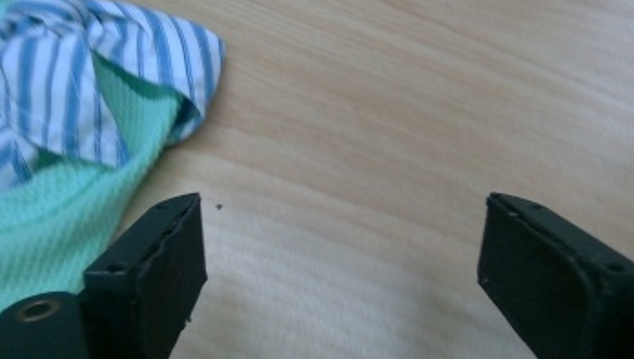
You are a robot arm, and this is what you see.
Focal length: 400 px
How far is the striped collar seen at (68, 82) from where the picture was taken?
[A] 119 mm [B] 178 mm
A
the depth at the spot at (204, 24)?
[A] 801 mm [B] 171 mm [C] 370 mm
B
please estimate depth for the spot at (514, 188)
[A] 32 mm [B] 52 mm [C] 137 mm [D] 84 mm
C
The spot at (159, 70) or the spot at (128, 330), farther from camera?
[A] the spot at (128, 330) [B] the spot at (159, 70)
B
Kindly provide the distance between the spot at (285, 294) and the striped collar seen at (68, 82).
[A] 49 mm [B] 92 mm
B
